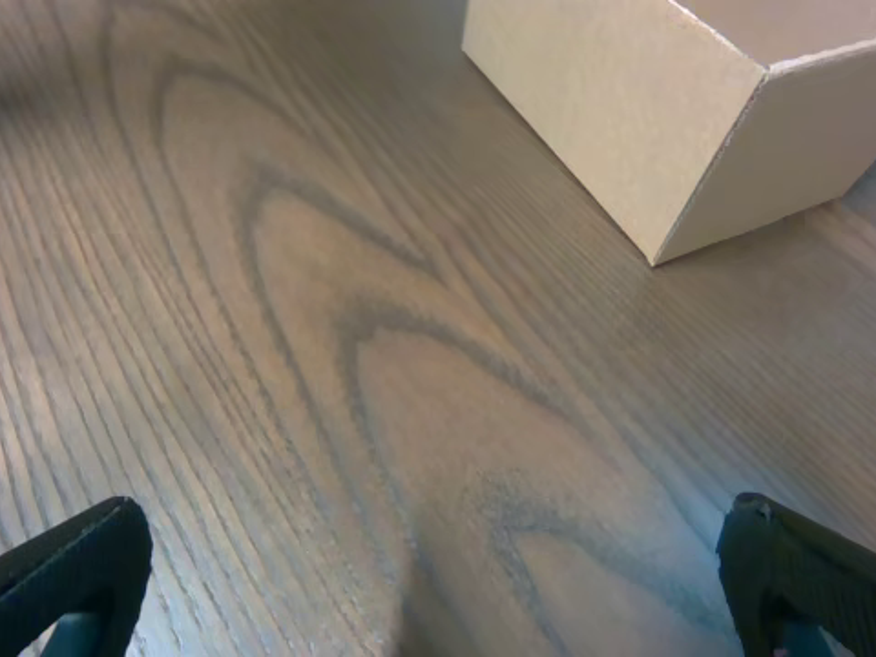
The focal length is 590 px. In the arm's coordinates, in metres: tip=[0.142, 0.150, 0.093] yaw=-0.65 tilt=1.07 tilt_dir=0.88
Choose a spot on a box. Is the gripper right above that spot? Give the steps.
Box: at (718, 108)
Going straight down, the gripper lands at: (403, 645)
Gap right in the picture ≈ 0.112 m
Gap up in the picture ≈ 0.173 m
Picture right, in the arm's axes = (cos(yaw), sin(yaw)) = (cos(-0.65), sin(-0.65)) = (0.796, -0.605)
Picture up, in the arm's axes = (-sin(yaw), cos(yaw)) = (0.605, 0.796)
Move = gap right × picture right + gap up × picture up = 0.112 × (0.796, -0.605) + 0.173 × (0.605, 0.796) = (0.194, 0.070) m
New position = tip + move = (0.142, 0.150) + (0.194, 0.070) = (0.336, 0.220) m
Distance to move = √(0.194² + 0.070²) = 0.206 m
Lined up (within 0.02 m)? 0.206 ≥ 0.02, so no
